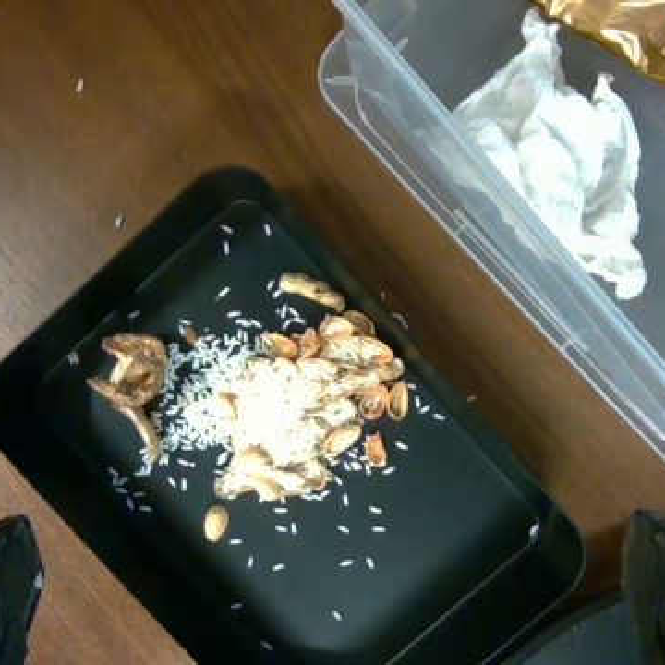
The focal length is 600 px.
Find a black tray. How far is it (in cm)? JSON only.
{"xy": [475, 555], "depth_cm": 33.2}
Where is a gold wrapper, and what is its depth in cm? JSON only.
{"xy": [649, 28], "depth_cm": 29.1}
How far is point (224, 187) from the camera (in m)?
0.311
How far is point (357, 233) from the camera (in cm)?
32.6
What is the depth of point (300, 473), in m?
0.328
